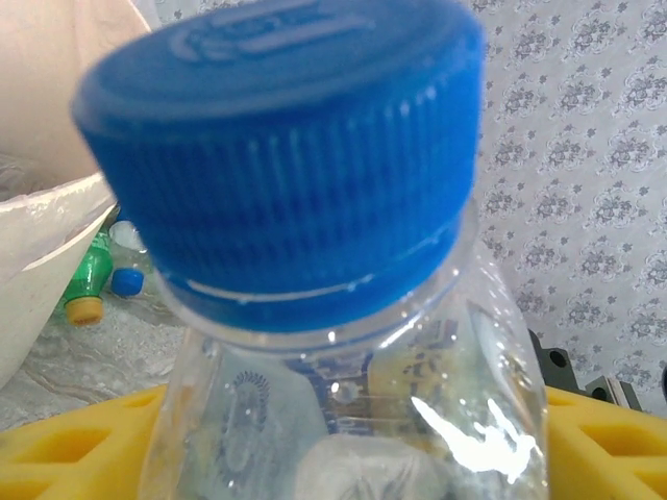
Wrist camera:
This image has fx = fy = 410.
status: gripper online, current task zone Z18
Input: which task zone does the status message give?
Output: the task zone is Z18.
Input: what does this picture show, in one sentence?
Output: it's a close-up of a clear plastic bottle with a blue cap between yellow gripper fingers, with other bottles and a pale container behind it.
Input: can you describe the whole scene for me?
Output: a clear plastic bottle with a blue cap is right up close to the camera, with yellow gripper fingers on either side of it. behind it on the left are a big pale container and a couple more bottles lying on a marbled grey surface. the background is a wall with patterned paper, and some dark green objects sit low on the right.
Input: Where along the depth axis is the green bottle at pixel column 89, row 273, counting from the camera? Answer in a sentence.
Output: The depth of the green bottle at pixel column 89, row 273 is 0.398 m.
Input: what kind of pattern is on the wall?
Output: grey floral print
